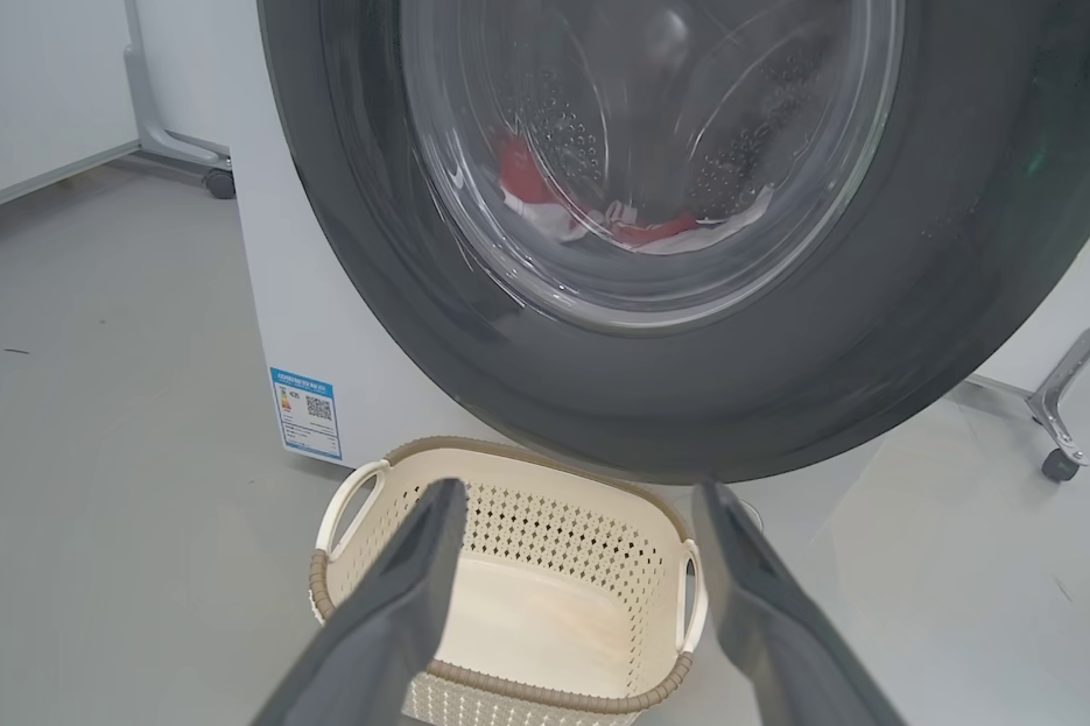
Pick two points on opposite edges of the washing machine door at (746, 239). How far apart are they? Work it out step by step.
Physical size ≈ 46.7 cm
Edge pixels: (328, 239), (1088, 239)
Size in the image = 1088 - 328 = 760 px
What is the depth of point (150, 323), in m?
0.83
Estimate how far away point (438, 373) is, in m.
0.45
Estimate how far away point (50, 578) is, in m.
0.52
